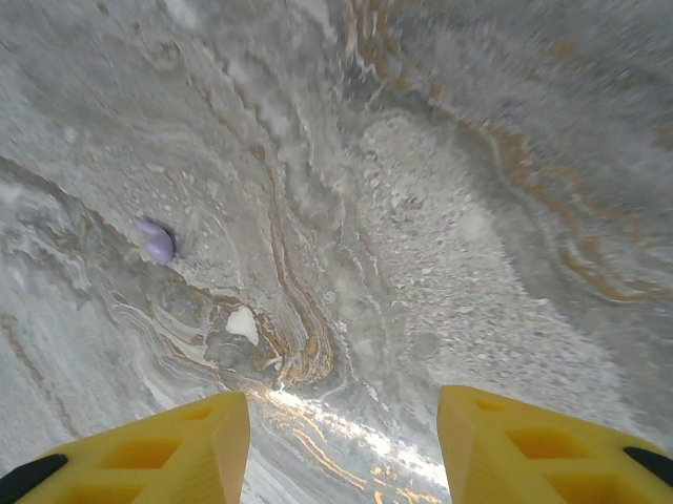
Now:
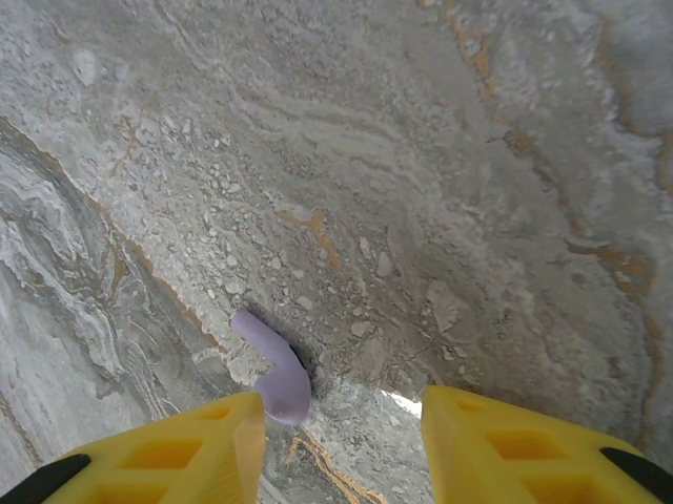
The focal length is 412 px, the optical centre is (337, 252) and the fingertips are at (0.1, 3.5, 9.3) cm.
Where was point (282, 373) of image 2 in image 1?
[158, 238]
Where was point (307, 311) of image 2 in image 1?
[168, 211]
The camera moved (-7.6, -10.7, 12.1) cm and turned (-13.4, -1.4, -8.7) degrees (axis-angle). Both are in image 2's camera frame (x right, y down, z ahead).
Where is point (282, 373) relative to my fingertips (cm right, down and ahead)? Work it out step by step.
Match in image 1: (158, 238)
Lens distortion: small
Without the rotation = (158, 238) rotated by (13.4, 1.4, 8.7) degrees = (174, 112)
Disparity in y = 112 - 373 = -261 px
Pixels from centre = 112 - 252 = -140 px
Depth = (focal length * move down - pixels from centre * move ahead) / disparity = (412 * (-10.7) - (-140) * 12.1) / (-261) = (-4408.4 - (-1694)) / (-261) = -2714.4 / (-261) = 10.4 cm
Right of the camera = (x - centre x) * depth / focal length = (282 - 337) * 10.4 / 412 = -1.4 cm
Down from the camera = (y - centre y) * depth / focal length = (373 - 252) * 10.4 / 412 = 3.1 cm
Offset = (right, down, depth) - fingertips = (-1.4, 3.1, 10.4) - (0.1, 3.5, 9.3) = (-1.5, -0.4, 1.1) cm
Between the fingers? maybe
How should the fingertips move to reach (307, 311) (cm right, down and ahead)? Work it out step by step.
Match in image 1: (168, 211)
Lens distortion: small
Without the rotation = (168, 211) rotated by (13.4, 1.4, 8.7) degrees = (186, 84)
Disparity in y = 84 - 311 = -227 px
Pixels from centre = 84 - 252 = -168 px
Depth = (focal length * move down - pixels from centre * move ahead) / disparity = (412 * (-10.7) - (-168) * 12.1) / (-227) = (-4408.4 - (-2032.8)) / (-227) = -2375.6 / (-227) = 10.5 cm
Right of the camera = (x - centre x) * depth / focal length = (307 - 337) * 10.5 / 412 = -0.8 cm
Down from the camera = (y - centre y) * depth / focal length = (311 - 252) * 10.5 / 412 = 1.5 cm
Offset = (right, down, depth) - fingertips = (-0.8, 1.5, 10.5) - (0.1, 3.5, 9.3) = (-0.9, -2.0, 1.2) cm
Between the fingers? no
